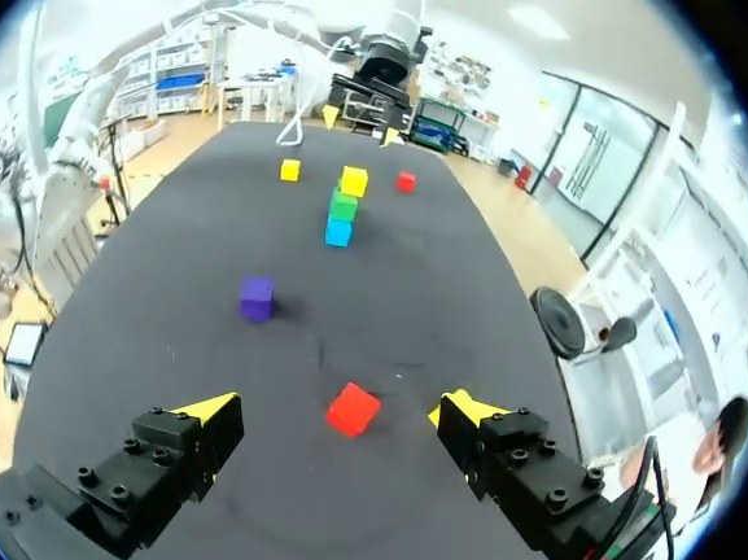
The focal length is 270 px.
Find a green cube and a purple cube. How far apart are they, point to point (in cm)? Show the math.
Green cube: at (344, 206), depth: about 33.7 cm
Purple cube: at (257, 288), depth: about 25.1 cm
Gap across the image: about 13.6 cm
Depth gap = 33.7 - 25.1 = 8.6 cm
Distance = sqrt(gap across the image^2 + depth gap^2) = sqrt(13.6^2 + 8.6^2) = 16.1 cm
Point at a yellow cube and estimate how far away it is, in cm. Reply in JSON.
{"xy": [355, 178], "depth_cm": 32.7}
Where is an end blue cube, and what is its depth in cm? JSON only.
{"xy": [337, 232], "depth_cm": 35.0}
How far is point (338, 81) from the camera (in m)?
0.326
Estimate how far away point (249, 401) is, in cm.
21.2
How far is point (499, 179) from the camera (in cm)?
354.7
